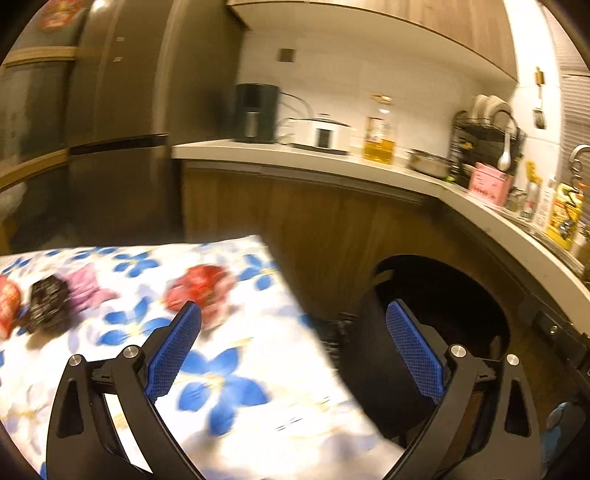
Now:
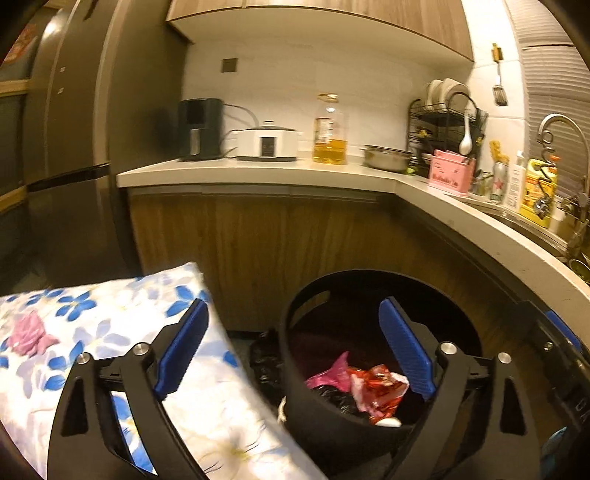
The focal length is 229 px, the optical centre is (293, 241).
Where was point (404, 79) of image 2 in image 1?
[451, 89]
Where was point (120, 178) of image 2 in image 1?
[177, 150]
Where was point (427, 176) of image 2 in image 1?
[466, 186]
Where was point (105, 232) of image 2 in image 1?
[155, 200]
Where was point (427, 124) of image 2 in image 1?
[469, 136]
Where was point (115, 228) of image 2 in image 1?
[165, 197]
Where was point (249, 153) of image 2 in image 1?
[304, 142]
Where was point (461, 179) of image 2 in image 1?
[498, 193]
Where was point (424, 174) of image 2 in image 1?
[464, 184]
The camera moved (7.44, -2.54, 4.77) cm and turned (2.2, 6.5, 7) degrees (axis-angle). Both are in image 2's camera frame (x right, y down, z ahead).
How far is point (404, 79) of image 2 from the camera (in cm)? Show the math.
In image 1: (451, 89)
Lens distortion: too large to triangulate
Depth by eye ~ 97.9 cm
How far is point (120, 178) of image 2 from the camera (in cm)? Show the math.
In image 1: (177, 150)
Lens distortion: too large to triangulate
Depth by eye ~ 62.9 cm
